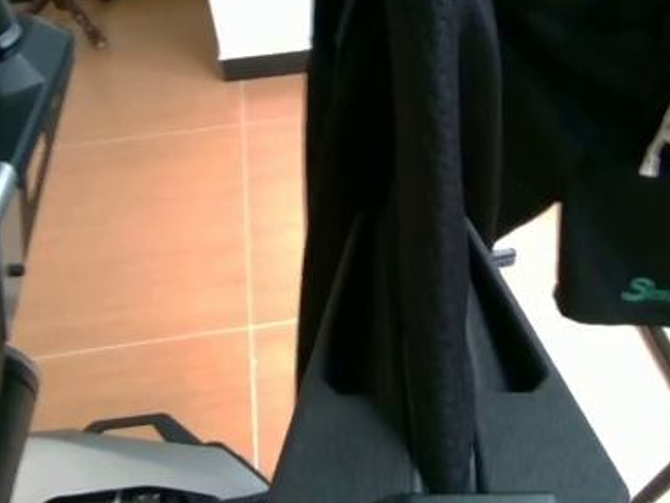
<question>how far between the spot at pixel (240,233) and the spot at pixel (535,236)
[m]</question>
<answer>roughly 0.85 metres</answer>
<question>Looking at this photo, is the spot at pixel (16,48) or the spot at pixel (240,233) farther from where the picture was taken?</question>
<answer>the spot at pixel (240,233)</answer>
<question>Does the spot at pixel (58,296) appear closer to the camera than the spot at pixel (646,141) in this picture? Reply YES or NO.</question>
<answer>NO</answer>
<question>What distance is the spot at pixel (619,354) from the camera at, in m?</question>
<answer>roughly 1.34 metres</answer>
